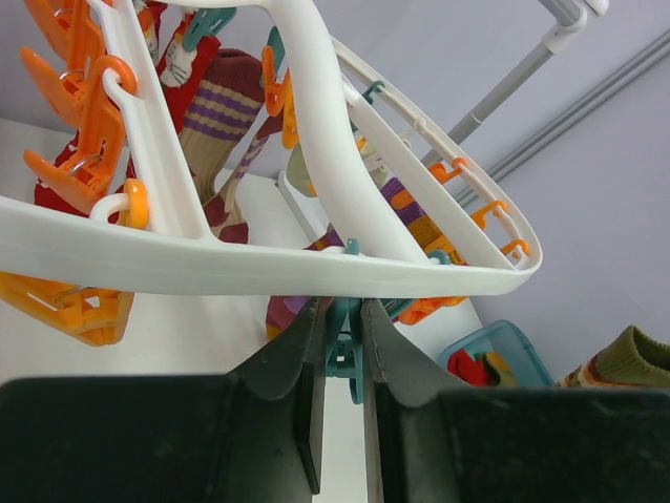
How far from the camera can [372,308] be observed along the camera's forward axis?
0.128 m

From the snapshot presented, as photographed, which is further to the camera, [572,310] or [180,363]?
[572,310]

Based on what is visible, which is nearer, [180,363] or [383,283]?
[383,283]

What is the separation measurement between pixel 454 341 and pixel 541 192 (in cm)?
36.3

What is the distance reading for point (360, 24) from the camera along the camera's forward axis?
0.530m

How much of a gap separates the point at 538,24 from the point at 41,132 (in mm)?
722

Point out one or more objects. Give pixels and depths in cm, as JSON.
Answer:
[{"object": "teal clip", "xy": [343, 352], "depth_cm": 13.8}]

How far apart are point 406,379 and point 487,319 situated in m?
0.940

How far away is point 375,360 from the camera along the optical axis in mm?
87

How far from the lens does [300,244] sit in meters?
0.738

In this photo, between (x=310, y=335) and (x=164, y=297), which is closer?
(x=310, y=335)

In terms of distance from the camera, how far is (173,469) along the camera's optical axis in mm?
30

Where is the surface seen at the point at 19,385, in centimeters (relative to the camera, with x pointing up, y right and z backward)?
(-1.1, -2.6, -3.4)

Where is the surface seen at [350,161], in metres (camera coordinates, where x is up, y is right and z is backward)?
(0.035, 0.006, -0.161)

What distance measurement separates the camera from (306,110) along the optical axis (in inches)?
6.68

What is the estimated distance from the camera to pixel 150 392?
3.4 cm

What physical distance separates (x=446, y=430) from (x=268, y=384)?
43 millimetres

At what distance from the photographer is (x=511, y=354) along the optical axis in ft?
2.909
